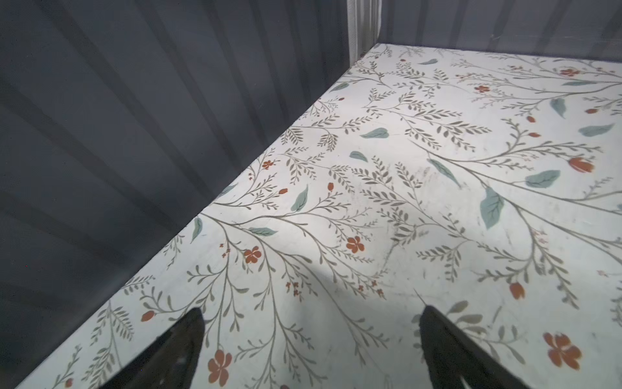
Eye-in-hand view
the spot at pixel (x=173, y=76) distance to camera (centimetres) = 21.9
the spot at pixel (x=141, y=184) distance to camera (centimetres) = 23.0
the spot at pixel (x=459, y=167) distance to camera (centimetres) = 20.7
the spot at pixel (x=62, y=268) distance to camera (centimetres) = 20.4
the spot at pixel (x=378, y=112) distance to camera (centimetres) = 27.8
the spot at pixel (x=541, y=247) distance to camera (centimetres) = 15.4
